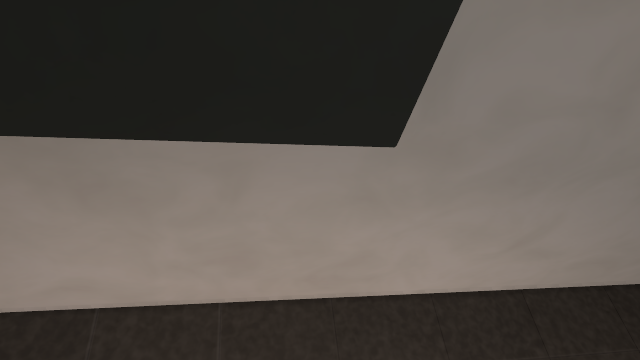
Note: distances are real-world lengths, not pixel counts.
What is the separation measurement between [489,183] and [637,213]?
2.928 feet

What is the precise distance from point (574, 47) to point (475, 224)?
89.7cm

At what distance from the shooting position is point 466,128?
126.7cm

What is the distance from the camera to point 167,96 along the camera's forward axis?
0.87 meters

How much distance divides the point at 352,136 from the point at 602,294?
246.2 cm

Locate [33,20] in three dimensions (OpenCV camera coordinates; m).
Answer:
(-0.497, -0.277, 0.707)

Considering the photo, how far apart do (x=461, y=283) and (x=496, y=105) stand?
4.651 ft

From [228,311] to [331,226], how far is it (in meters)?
0.88

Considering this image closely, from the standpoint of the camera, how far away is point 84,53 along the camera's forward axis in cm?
76.7

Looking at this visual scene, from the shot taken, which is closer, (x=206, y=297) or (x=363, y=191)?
(x=363, y=191)

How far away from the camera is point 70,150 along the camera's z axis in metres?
1.16

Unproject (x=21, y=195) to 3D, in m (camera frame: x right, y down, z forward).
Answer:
(-0.946, 0.049, 1.291)

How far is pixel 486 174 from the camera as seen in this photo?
1.48m

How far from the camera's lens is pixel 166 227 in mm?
1529

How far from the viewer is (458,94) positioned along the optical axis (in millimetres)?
1148

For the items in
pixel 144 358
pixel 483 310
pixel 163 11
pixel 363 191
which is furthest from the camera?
pixel 483 310

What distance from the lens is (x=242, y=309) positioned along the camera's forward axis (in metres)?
2.16

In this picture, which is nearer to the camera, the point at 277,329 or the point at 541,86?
the point at 541,86

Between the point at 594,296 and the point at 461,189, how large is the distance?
1726 mm

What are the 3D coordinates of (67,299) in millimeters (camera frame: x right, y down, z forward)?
(-1197, 566, 1931)

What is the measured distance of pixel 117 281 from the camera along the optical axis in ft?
6.03

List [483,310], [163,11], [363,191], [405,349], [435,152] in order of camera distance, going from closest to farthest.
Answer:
[163,11] → [435,152] → [363,191] → [405,349] → [483,310]

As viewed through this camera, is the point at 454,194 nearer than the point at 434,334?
Yes
